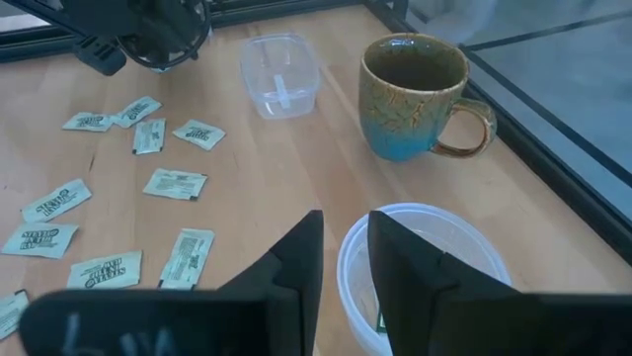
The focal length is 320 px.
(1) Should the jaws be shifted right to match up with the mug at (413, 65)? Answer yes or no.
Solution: Yes.
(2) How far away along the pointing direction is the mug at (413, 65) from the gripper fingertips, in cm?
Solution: 26.7 centimeters.
